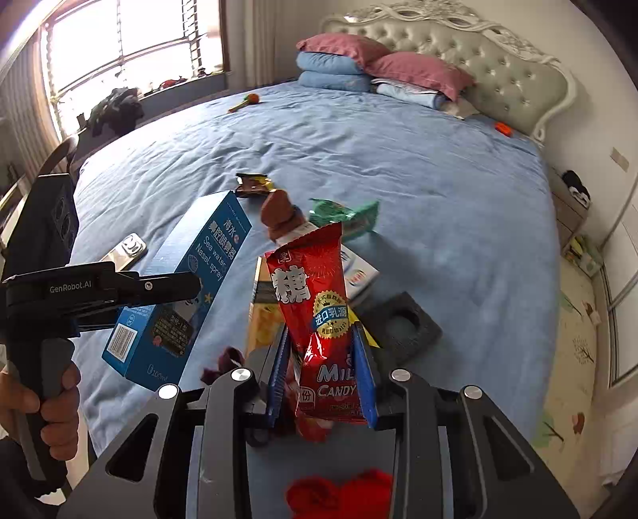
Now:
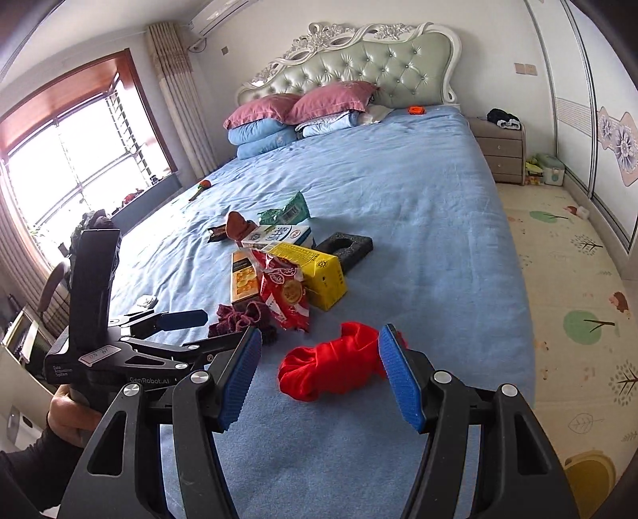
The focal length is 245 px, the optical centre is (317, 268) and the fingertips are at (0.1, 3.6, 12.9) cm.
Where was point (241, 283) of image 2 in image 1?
[263, 335]
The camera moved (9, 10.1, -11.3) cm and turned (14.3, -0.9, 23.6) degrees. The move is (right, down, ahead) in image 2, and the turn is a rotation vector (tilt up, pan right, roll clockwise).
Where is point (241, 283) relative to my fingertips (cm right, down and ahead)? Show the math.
In image 1: (263, 335)
Lens distortion: small
Without the rotation = (263, 335) rotated by (-14.3, 0.9, -23.6) degrees = (309, 423)
Parallax in y = 423 − 283 = 140 px
Pixels from centre = 423 − 268 = 155 px
Depth = (focal length × move down − pixels from centre × move ahead) / parallax = (245 × 10.1 − 155 × (-11.3)) / 140 = (2474.5 − (-1751.5)) / 140 = 4226 / 140 = 30.2 cm
Right of the camera ≈ -9.8 cm
Down from the camera ≈ 1.9 cm
Offset = (right, down, depth) − fingertips = (-9.8, 1.9, 30.2) − (0.1, 3.6, 12.9) = (-9.9, -1.7, 17.3) cm
Would closing now pinch that exact spot? no
